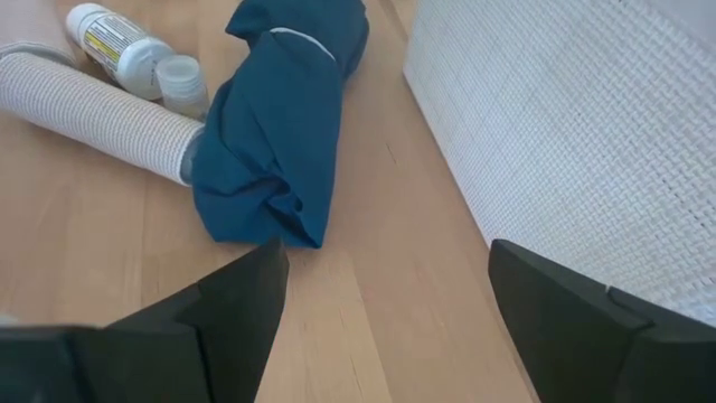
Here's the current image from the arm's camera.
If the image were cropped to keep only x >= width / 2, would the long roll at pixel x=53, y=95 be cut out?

Yes

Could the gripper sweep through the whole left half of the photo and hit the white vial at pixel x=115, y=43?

Yes

